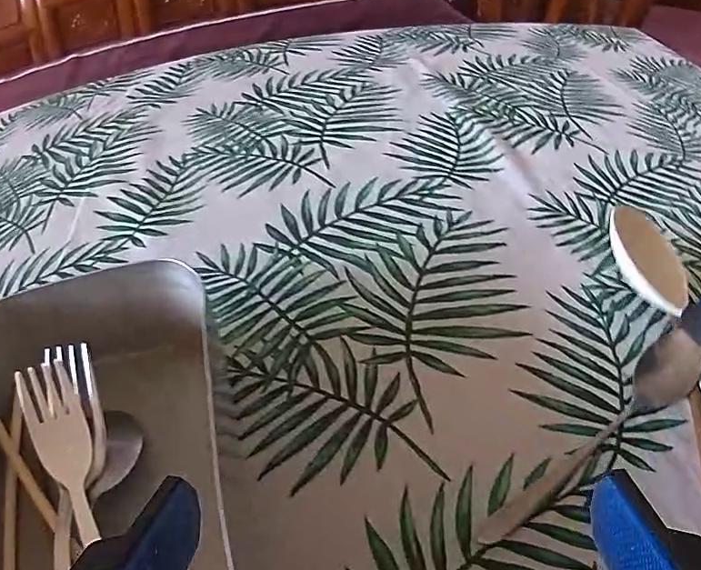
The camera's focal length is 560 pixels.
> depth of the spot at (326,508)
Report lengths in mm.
200 mm
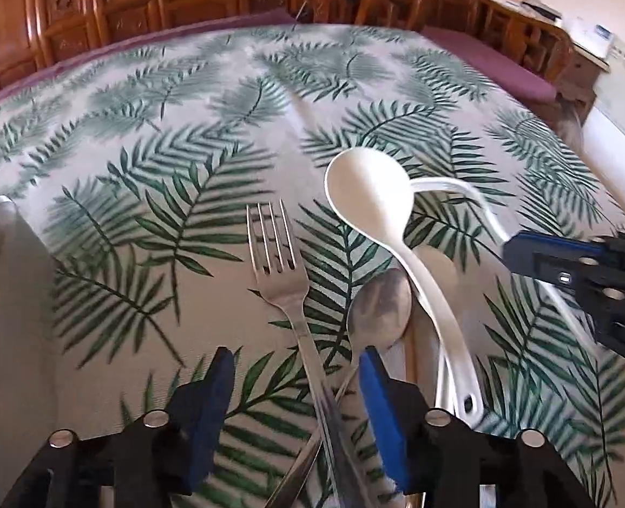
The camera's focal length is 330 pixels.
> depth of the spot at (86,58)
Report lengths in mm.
718 mm
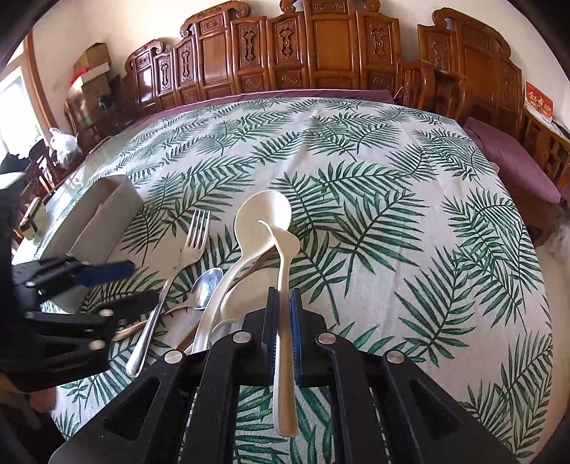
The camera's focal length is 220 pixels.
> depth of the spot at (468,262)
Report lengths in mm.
155 mm
